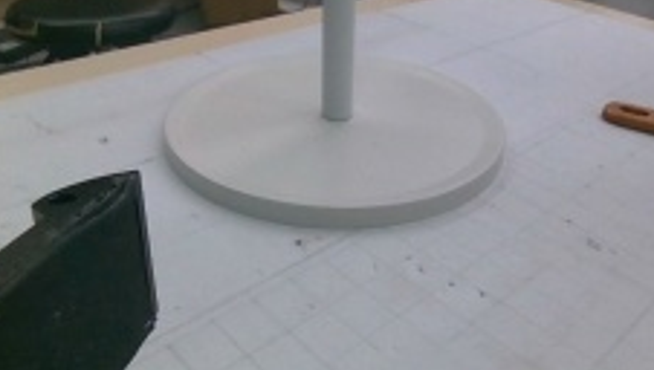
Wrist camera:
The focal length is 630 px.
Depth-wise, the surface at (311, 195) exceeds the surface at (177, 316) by 6 cm.
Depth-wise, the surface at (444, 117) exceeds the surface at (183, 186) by 5 cm.
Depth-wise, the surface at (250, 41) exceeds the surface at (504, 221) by 22 cm.
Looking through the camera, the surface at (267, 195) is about 31 cm away.
